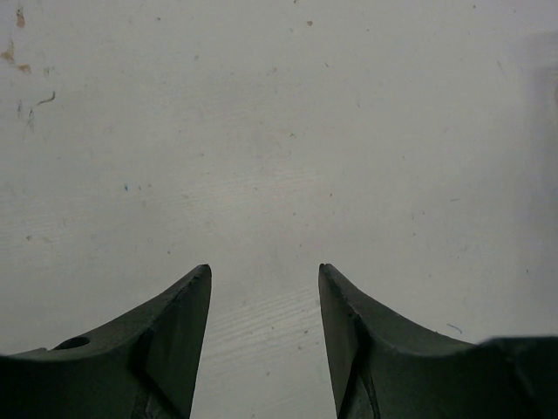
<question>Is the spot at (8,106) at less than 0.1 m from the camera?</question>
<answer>no</answer>
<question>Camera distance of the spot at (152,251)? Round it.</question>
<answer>0.28 m</answer>
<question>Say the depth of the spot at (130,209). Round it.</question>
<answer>0.28 m</answer>
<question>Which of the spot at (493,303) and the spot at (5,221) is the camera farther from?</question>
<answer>the spot at (493,303)</answer>
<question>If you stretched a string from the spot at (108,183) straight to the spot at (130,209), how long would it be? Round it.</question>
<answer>0.03 m</answer>
